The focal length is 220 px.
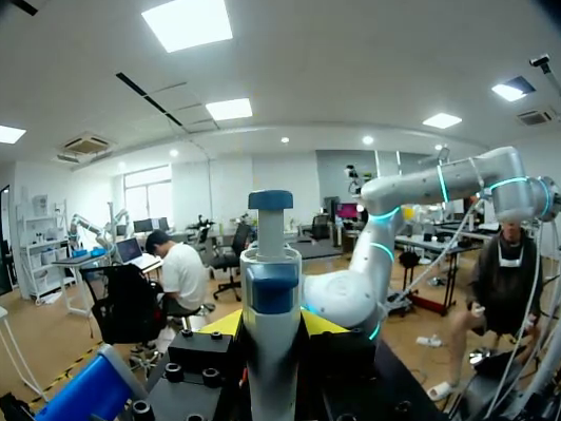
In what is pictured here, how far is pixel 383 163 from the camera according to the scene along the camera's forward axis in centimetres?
557.2

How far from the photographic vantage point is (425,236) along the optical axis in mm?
2139

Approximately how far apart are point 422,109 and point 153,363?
4582mm

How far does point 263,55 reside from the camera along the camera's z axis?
1.772 m

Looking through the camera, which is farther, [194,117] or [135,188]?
[135,188]

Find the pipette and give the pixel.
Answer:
(269, 322)

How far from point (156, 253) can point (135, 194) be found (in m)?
4.487

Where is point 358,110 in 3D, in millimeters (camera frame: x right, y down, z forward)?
(1232, -1603, 3159)

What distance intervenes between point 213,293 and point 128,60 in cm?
300.3

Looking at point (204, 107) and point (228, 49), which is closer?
point (228, 49)

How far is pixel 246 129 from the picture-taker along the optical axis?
143.44 inches

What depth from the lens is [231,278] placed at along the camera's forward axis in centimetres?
308.1

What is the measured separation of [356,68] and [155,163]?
186.67 inches

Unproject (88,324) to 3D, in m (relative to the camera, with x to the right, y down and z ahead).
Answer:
(-2.280, 1.301, 1.645)

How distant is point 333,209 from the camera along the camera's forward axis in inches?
205.38

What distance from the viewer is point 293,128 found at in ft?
12.401

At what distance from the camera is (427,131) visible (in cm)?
380.4

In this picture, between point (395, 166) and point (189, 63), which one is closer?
point (189, 63)
